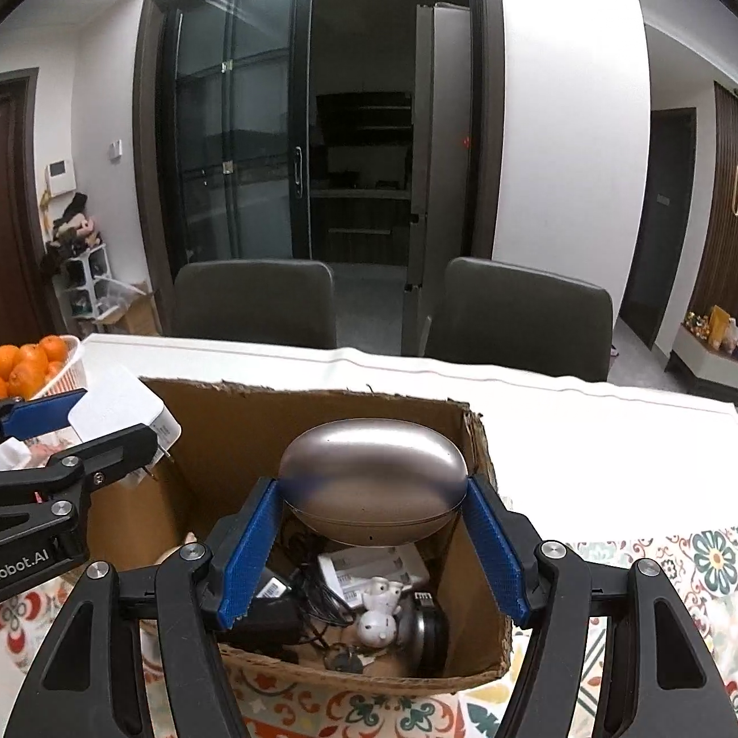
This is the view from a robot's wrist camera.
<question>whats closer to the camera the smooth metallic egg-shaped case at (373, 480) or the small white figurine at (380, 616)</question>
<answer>the smooth metallic egg-shaped case</answer>
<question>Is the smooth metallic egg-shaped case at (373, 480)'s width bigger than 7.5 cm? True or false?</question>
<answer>false</answer>
